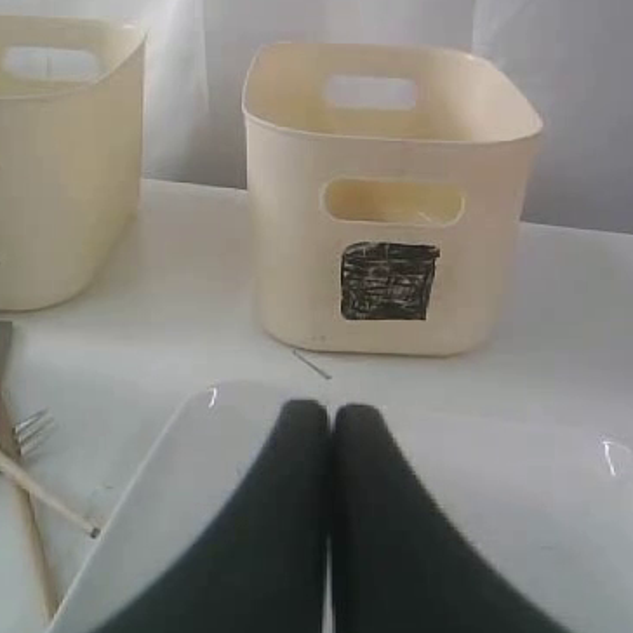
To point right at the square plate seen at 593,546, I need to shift 124 millimetres to the right and 204 millimetres down.
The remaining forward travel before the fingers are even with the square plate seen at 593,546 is 219 millimetres.
